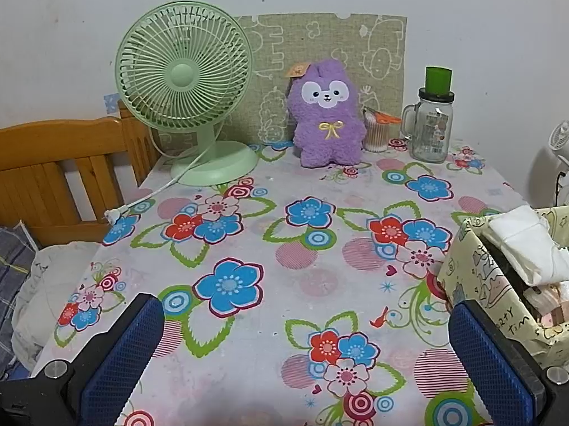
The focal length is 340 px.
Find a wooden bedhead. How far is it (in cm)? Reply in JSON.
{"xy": [13, 164], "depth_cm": 68.3}
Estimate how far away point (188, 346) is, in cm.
31.2
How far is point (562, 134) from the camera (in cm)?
66.6
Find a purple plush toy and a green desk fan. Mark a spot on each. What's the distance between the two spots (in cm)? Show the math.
Purple plush toy: at (330, 132), depth ≈ 62.3 cm
Green desk fan: at (184, 59), depth ≈ 45.0 cm
Gap across the image ≈ 23.6 cm
Depth gap = 62.3 - 45.0 = 17.3 cm
Total distance = √(gap across the image² + depth gap²) = √(23.6² + 17.3²) = 29.3 cm
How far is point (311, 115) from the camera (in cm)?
62.8
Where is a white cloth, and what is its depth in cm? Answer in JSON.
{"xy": [519, 233], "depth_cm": 28.0}
